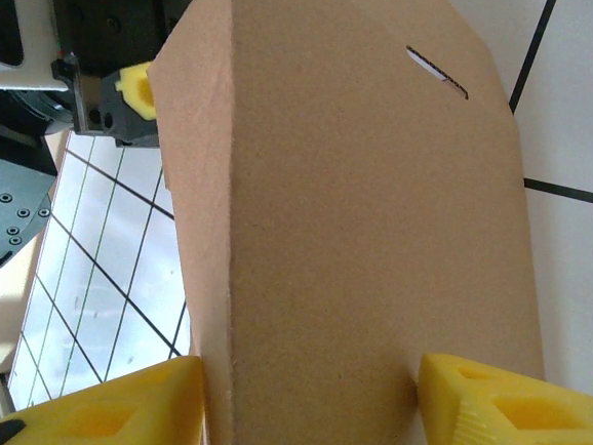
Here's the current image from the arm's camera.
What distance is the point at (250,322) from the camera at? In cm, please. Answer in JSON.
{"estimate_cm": 6.8}

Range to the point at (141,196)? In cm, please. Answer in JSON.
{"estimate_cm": 42.1}

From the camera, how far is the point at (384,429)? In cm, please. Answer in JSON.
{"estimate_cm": 8.3}

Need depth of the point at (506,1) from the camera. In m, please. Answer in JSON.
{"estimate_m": 0.189}

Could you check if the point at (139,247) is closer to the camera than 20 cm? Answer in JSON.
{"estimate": false}

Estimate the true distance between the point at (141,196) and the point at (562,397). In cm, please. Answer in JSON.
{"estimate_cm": 41.3}

